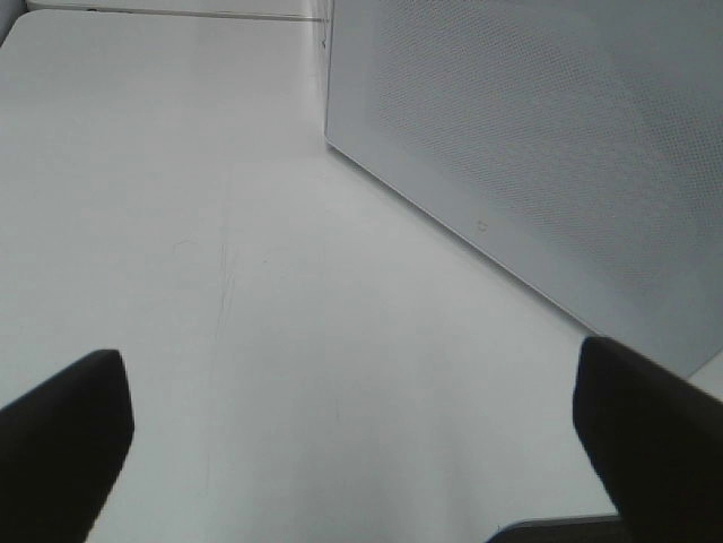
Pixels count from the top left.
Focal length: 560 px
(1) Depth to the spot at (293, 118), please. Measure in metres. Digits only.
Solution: 0.574
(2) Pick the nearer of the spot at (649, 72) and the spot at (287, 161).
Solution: spot at (649, 72)
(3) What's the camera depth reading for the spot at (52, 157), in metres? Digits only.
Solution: 0.507
